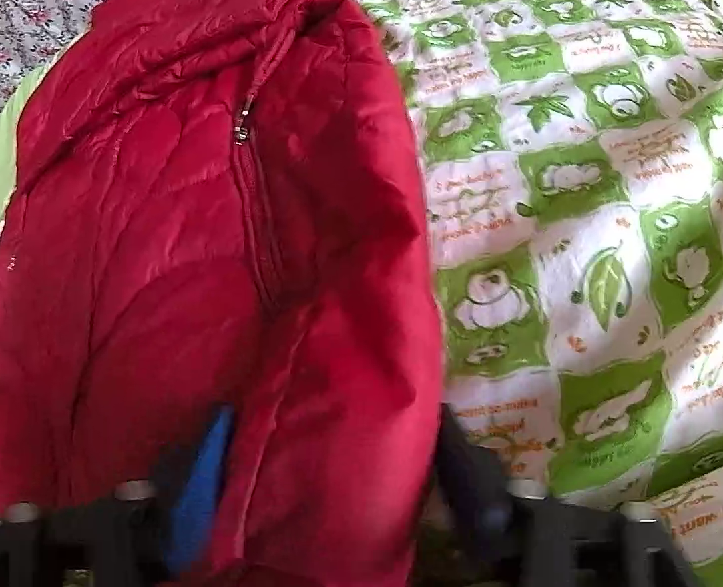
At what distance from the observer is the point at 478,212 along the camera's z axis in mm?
154

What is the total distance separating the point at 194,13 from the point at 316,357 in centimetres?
30.7

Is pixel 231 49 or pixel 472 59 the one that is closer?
pixel 472 59

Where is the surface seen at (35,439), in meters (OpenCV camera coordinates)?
(-0.215, 0.097, 0.197)

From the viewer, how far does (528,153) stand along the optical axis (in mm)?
154

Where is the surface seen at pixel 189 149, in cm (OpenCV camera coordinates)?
(-10.7, -9.3, 23.3)

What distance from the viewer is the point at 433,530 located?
0.365 ft

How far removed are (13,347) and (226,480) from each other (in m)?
0.29

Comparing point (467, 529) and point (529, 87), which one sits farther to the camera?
point (529, 87)

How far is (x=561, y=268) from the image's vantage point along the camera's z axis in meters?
0.13

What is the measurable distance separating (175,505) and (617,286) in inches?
5.41

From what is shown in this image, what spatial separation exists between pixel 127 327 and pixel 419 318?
148 millimetres

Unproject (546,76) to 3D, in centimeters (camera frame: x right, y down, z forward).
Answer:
(9.2, -10.6, 16.7)

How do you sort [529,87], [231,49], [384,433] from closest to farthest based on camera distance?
[384,433] < [529,87] < [231,49]

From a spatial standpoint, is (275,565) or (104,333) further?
(104,333)

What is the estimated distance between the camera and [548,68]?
0.554ft

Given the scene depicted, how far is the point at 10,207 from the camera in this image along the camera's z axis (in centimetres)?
34.2

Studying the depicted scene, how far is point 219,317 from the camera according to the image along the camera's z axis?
157 mm

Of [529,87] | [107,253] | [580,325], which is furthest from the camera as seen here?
[107,253]

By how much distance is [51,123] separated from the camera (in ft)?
1.02

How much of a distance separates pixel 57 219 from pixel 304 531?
34.0 cm

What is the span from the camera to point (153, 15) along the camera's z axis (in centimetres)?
26.6

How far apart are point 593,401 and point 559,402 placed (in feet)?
0.04
